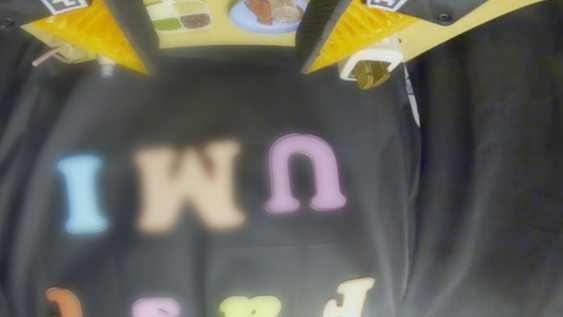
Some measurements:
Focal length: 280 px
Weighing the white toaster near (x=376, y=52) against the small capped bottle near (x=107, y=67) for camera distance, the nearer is the small capped bottle.
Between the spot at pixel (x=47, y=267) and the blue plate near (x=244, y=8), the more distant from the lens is the spot at pixel (x=47, y=267).
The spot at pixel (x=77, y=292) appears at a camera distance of 693 mm.
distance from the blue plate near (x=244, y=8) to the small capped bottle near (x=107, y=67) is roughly 344 mm
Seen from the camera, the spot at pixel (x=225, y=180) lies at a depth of 867 mm.
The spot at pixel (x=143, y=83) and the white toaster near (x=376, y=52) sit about 711 mm from each other.
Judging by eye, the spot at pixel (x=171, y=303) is 784 mm from the camera.
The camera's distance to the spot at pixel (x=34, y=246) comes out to 657 mm.
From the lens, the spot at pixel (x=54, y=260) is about 681 mm away.
